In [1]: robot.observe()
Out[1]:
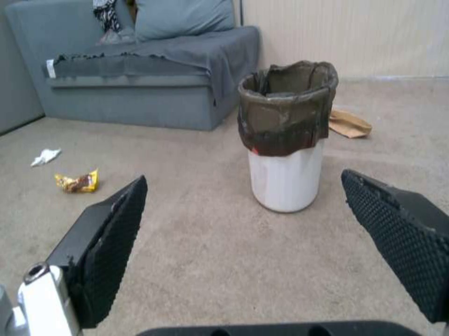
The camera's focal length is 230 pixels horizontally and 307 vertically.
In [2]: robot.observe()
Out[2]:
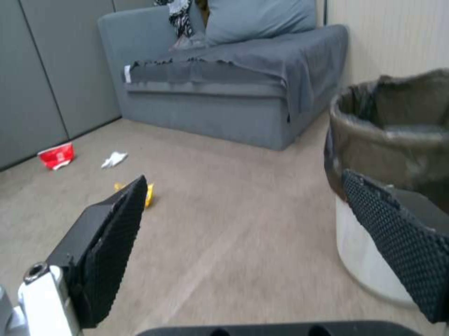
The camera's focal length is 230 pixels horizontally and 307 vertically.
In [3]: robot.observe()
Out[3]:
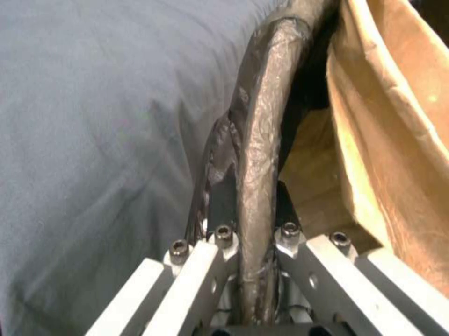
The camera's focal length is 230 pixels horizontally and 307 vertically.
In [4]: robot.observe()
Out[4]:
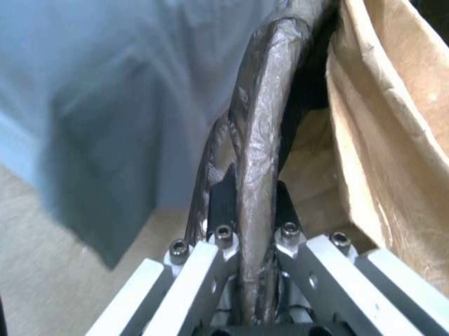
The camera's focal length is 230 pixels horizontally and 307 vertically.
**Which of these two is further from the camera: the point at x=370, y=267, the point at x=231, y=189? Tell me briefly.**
the point at x=231, y=189

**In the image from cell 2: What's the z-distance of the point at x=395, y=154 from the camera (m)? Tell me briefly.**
Roughly 0.320 metres.

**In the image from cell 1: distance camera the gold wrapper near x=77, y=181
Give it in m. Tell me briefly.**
Looks like 0.816 metres.

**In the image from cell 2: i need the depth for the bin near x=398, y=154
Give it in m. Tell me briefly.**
Its depth is about 0.318 metres.

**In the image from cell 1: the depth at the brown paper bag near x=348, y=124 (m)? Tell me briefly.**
Estimated at 0.979 metres.

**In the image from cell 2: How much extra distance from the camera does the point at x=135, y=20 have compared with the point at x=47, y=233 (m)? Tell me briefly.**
My estimate is 0.917 metres.

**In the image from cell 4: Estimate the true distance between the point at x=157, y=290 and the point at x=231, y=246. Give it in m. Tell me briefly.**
About 0.033 metres apart.

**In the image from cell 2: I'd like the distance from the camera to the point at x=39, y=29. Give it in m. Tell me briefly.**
Looks like 1.364 metres.

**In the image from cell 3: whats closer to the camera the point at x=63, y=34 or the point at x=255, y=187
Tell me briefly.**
That would be the point at x=255, y=187.

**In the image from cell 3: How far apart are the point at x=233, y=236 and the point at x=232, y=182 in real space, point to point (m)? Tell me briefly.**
It comes to 0.030 metres.

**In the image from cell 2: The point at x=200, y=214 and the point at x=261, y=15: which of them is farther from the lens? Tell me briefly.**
The point at x=261, y=15 lies farther out.

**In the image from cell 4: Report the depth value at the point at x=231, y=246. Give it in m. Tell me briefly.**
It's 0.099 metres away.

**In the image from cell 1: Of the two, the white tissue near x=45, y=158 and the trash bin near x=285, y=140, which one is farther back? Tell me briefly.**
The white tissue is the more distant one.

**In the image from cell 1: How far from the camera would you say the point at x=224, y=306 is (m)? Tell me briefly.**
Close to 0.440 metres.

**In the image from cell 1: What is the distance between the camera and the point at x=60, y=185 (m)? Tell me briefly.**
0.830 metres from the camera.

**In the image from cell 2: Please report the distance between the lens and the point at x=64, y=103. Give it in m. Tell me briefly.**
Its depth is about 1.504 metres.

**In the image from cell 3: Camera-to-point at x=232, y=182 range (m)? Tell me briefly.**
I'd say 0.127 metres.

